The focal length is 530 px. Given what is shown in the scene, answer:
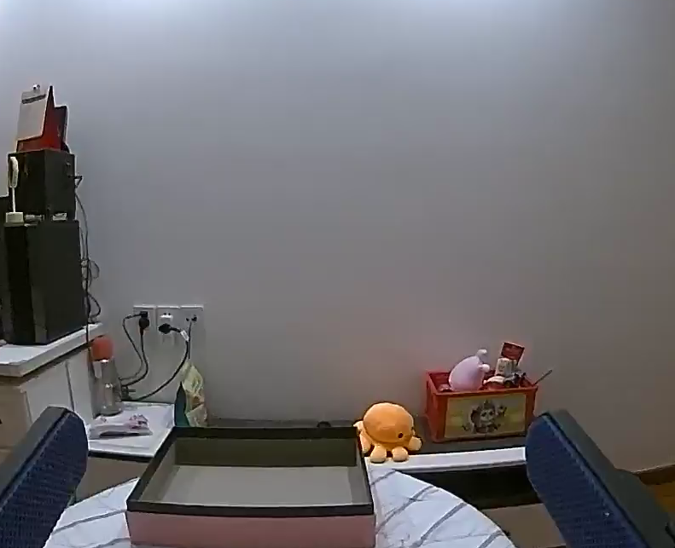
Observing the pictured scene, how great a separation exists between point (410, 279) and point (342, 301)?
0.756 feet

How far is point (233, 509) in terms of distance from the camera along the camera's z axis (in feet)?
1.726

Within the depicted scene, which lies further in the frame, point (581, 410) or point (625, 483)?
point (581, 410)

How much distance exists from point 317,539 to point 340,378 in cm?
119.1

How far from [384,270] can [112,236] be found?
0.922 meters

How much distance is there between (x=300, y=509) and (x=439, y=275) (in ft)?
4.081

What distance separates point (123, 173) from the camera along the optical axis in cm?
165.3

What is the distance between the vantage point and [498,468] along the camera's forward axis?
4.462 feet

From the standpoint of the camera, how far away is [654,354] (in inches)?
67.91

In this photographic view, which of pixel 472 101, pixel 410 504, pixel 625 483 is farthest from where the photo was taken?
pixel 472 101

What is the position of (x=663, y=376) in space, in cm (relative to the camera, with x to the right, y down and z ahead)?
(126.8, 39.7, 173.2)

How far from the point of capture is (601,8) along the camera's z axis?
1.600m

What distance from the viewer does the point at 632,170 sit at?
5.451 ft

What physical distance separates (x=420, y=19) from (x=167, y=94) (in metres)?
0.887

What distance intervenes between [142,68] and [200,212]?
55.3 cm

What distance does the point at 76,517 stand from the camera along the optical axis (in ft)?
1.816

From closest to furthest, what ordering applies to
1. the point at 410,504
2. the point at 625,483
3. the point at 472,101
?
the point at 625,483 < the point at 410,504 < the point at 472,101

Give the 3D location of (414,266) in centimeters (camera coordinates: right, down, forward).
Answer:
(24.7, -2.4, 168.7)

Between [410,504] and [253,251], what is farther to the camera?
[253,251]

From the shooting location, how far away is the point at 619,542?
79 millimetres

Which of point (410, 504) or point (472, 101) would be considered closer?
point (410, 504)

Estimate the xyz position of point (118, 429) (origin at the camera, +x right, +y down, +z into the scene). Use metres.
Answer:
(-0.655, 0.473, 1.443)

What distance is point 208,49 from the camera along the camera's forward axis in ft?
5.297
